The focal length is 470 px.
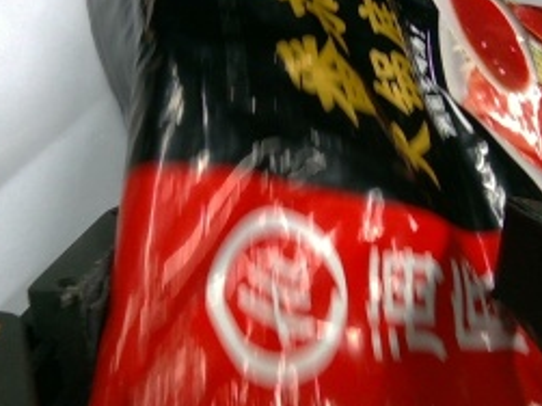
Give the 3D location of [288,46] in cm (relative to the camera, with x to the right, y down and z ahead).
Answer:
(0.3, -3.0, 9.0)

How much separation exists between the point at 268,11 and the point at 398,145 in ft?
0.121

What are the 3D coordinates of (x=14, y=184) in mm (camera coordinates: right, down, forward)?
(-60, -4, 112)

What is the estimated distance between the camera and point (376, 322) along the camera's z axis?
0.248 feet

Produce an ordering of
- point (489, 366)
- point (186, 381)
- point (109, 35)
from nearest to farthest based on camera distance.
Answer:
point (186, 381), point (489, 366), point (109, 35)

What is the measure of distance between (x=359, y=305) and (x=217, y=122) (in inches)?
1.48

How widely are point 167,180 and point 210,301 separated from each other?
1.9 centimetres

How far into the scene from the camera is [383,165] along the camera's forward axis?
0.283 feet

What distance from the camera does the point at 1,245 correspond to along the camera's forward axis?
104 millimetres

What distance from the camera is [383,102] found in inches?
3.85

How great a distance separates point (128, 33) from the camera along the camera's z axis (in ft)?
0.302

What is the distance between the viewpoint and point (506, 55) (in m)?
0.146

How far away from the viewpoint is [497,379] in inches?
3.28

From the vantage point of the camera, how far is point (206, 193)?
0.072 m

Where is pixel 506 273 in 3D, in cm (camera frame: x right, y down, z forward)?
(4.4, 1.3, 8.6)

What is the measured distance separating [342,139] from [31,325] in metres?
0.057

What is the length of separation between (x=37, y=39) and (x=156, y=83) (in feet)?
0.261

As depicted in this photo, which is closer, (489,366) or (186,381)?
(186,381)

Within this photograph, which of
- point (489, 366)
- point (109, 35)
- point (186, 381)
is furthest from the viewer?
point (109, 35)

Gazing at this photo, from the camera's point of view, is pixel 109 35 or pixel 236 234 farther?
pixel 109 35

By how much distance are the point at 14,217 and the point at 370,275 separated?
81 mm

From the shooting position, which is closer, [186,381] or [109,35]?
[186,381]

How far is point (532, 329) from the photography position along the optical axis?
80 mm
